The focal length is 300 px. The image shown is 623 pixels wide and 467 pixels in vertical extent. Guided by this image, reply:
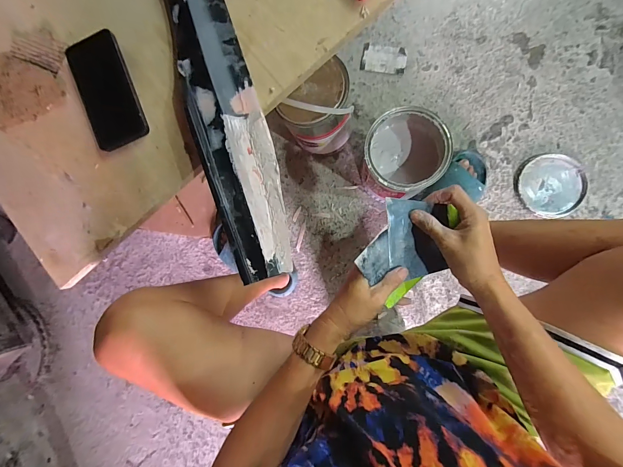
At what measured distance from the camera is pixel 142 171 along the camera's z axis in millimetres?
432

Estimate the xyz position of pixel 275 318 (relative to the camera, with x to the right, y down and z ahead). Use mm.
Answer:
(-101, 238, 830)

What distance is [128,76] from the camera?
0.43 meters

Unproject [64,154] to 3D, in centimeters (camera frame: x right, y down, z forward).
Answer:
(-37.3, -12.0, 44.9)

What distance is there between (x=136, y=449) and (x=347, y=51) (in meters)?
1.30

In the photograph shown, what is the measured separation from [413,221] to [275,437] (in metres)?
0.31

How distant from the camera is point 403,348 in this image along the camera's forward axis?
1.455 ft

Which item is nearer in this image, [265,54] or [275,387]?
[275,387]

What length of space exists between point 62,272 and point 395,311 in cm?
69.6

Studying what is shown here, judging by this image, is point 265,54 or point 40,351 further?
point 40,351

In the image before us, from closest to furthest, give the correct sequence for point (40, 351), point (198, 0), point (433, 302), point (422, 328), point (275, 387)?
1. point (275, 387)
2. point (198, 0)
3. point (422, 328)
4. point (433, 302)
5. point (40, 351)

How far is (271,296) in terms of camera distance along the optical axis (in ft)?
2.74

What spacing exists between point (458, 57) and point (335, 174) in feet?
1.42

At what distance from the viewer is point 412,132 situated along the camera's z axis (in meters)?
0.65

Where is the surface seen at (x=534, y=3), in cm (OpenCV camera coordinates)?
(55.8, -57.8, 74.4)

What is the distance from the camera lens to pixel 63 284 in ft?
1.45

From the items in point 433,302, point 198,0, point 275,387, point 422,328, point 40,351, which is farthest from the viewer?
point 40,351

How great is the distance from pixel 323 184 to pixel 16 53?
0.62 metres

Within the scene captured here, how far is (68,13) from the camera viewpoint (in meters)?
0.45

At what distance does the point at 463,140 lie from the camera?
76.1 centimetres

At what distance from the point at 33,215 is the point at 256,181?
0.36 meters

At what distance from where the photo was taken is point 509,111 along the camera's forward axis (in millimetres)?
746
